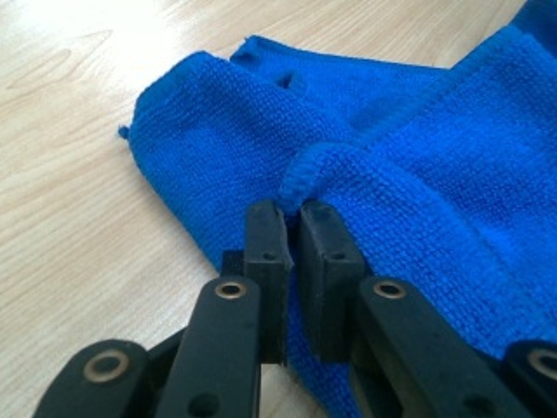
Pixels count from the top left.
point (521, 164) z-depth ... 5.4 inches
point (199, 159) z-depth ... 5.2 inches
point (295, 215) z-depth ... 4.1 inches
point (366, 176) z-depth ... 4.2 inches
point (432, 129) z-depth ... 5.6 inches
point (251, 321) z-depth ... 2.4 inches
